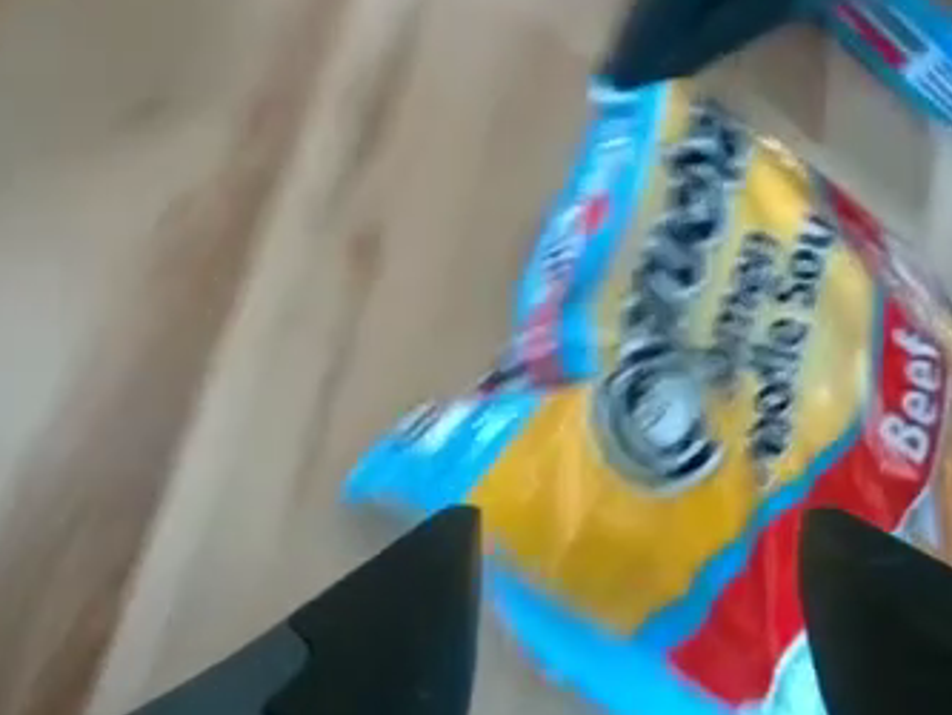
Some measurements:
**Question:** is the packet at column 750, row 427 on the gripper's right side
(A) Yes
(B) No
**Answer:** (A)

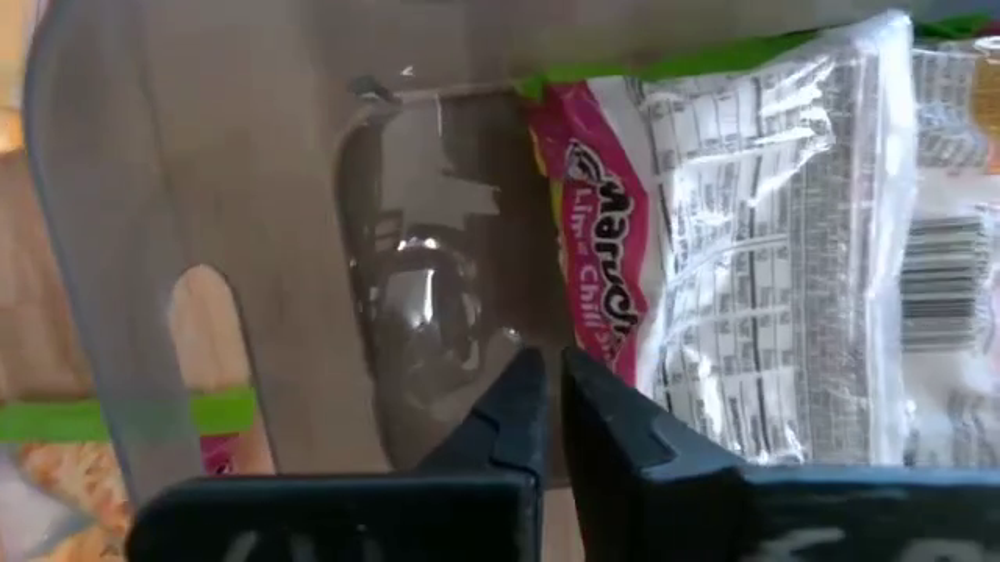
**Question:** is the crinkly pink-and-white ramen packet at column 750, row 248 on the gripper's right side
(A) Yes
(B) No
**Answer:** (A)

